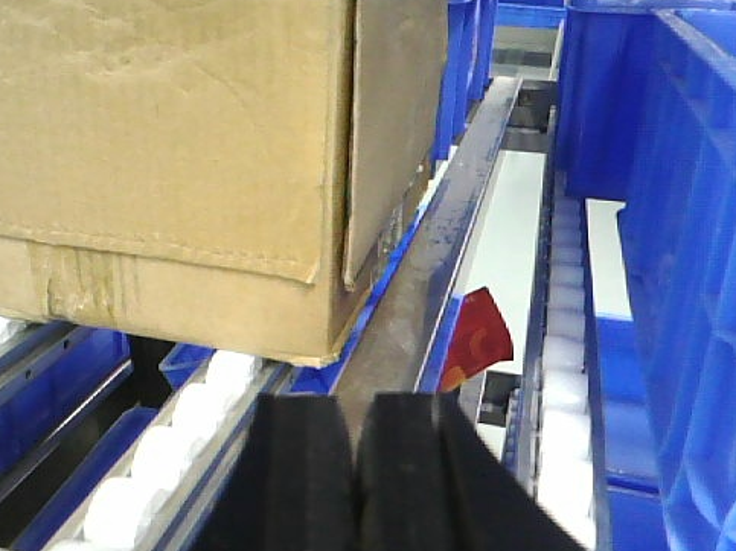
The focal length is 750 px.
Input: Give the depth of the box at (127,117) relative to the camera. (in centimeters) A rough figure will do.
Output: 34 centimeters.
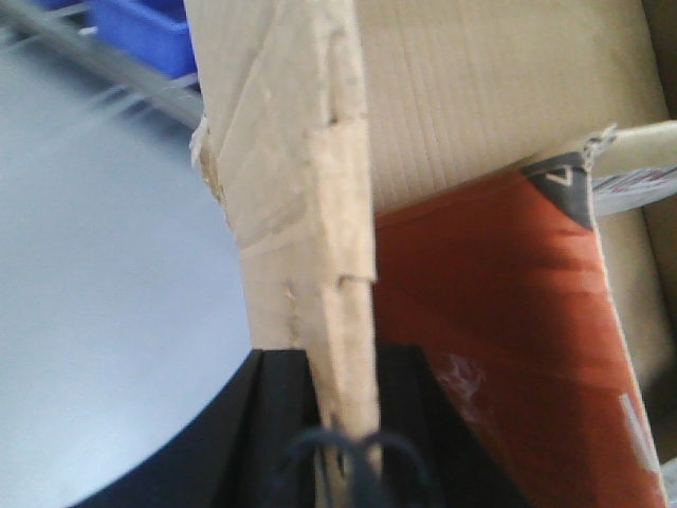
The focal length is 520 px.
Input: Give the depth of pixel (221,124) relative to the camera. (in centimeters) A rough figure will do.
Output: 17 centimeters.
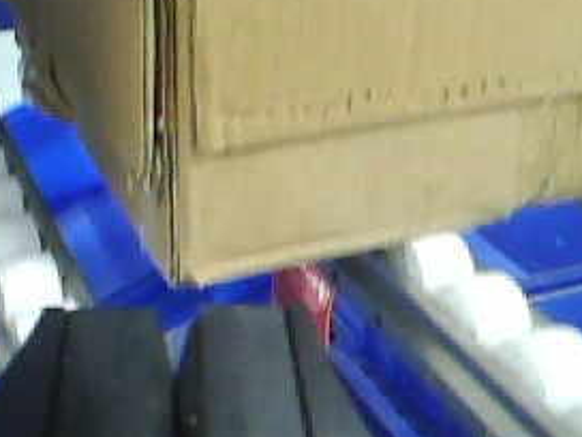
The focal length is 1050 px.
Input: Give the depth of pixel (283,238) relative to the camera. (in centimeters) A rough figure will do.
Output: 38 centimeters.
